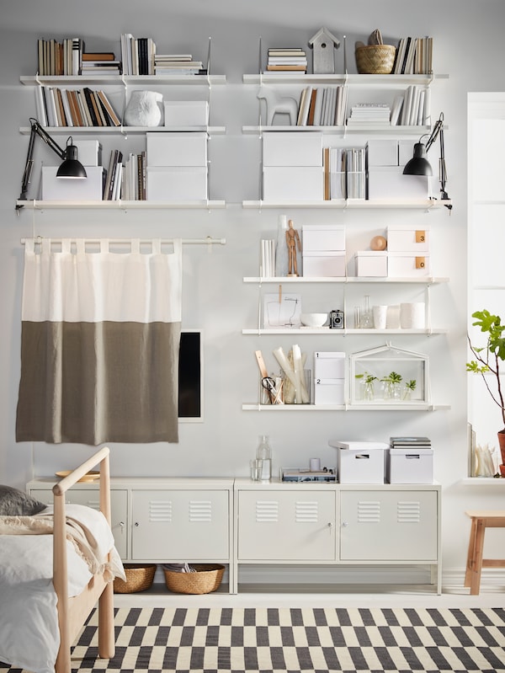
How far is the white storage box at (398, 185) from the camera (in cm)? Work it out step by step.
Edge pixels: (368, 183), (428, 183)
Actual span ≈ 32.7 cm
Span in pixels = 428 − 368 = 60 px
Focal length ≈ 690 px
Depth = focal length × actual span / span in pixels = 690 × 32.7 / 60 = 376.1 cm
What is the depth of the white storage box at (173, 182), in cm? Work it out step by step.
Edge pixels: (146, 184), (208, 184)
Actual span ≈ 33.2 cm
Span in pixels = 208 − 146 = 62 px
Depth = focal length × actual span / span in pixels = 690 × 33.2 / 62 = 369.5 cm
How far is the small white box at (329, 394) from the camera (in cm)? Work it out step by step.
Edge pixels: (313, 392), (345, 392)
Actual span ≈ 16.7 cm
Span in pixels = 345 − 313 = 32 px
Depth = focal length × actual span / span in pixels = 690 × 16.7 / 32 = 360.1 cm
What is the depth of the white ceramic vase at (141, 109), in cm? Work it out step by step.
Edge pixels: (125, 109), (163, 109)
Actual span ≈ 20.2 cm
Span in pixels = 163 − 125 = 38 px
Depth = focal length × actual span / span in pixels = 690 × 20.2 / 38 = 366.8 cm
